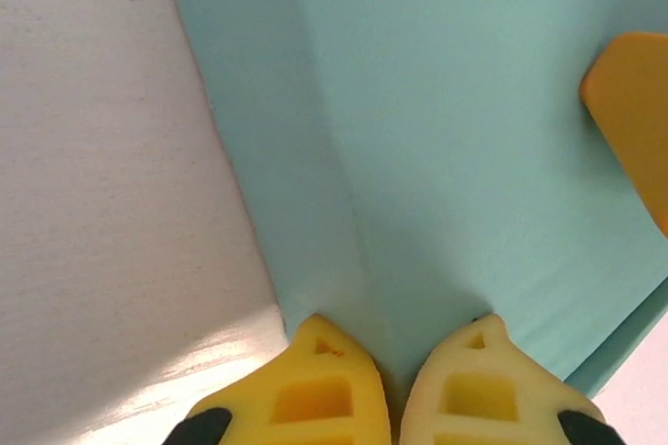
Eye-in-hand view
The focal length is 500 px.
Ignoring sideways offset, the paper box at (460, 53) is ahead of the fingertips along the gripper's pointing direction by 0.007 meters.
